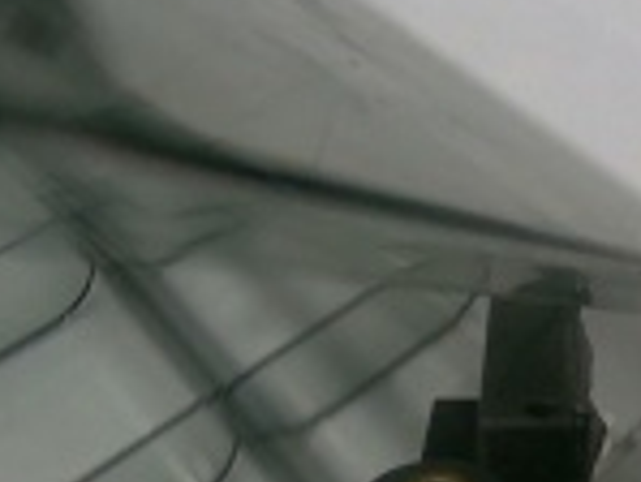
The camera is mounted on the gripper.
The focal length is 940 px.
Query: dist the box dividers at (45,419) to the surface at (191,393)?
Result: 29 mm.
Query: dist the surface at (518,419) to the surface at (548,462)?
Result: 4 mm.
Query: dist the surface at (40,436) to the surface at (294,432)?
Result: 51 mm.
